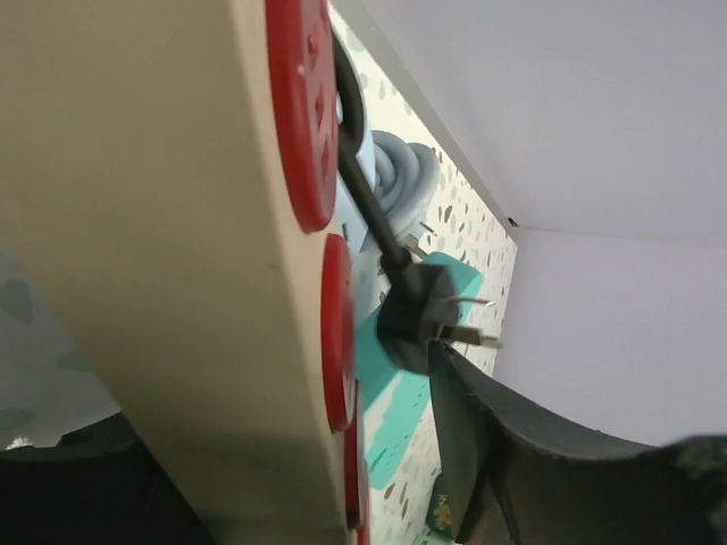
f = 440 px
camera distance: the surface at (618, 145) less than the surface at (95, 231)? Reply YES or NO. NO
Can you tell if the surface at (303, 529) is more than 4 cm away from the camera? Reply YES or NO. YES
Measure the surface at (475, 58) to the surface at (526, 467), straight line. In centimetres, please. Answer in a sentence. It comes to 26.0 cm.
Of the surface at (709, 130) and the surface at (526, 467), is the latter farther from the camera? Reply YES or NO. NO
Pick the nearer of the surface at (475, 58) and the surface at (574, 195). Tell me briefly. Should be the surface at (475, 58).
